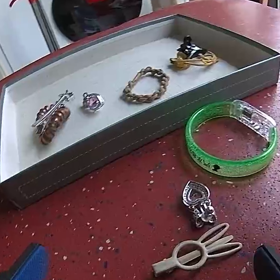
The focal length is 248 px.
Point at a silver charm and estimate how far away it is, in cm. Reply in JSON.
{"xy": [198, 203], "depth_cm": 15.8}
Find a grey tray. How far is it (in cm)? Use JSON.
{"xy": [131, 130], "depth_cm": 18.8}
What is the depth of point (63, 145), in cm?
22.3
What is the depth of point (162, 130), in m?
0.204
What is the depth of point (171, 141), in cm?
20.6
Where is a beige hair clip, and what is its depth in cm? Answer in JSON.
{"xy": [196, 255], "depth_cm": 13.9}
